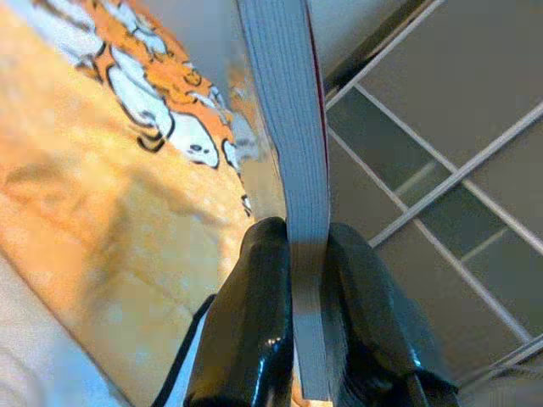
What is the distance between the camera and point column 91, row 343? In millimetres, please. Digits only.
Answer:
180
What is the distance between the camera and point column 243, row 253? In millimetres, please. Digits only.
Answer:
77
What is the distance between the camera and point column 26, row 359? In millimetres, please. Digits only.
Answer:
153
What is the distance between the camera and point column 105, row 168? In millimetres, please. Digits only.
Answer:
275
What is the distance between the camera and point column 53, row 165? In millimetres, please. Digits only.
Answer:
231
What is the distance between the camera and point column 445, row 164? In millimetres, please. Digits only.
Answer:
1272
